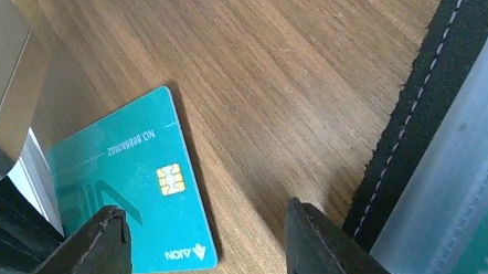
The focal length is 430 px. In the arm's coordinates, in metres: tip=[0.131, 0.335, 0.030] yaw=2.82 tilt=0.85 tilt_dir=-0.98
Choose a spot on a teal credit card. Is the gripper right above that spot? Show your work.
Teal credit card: pixel (127, 161)
Going straight down, the gripper lands at: (263, 208)
Offset right in the image ~ -0.055 m
Offset up in the image ~ 0.007 m
Image right, in the arm's axes = (cos(yaw), sin(yaw)) = (cos(2.82), sin(2.82)) = (-0.949, 0.316)
Image up, in the arm's axes = (-sin(yaw), cos(yaw)) = (-0.316, -0.949)
Move = offset right * image right + offset up * image up = -0.055 * (-0.949, 0.316) + 0.007 * (-0.316, -0.949) = (0.050, -0.024) m
New position = tip + move = (0.131, 0.335) + (0.050, -0.024) = (0.181, 0.311) m
Distance to move = sqrt(0.050**2 + (-0.024)**2) = 0.055 m
Lined up (within 0.02 m)? 0.055 >= 0.02, so no
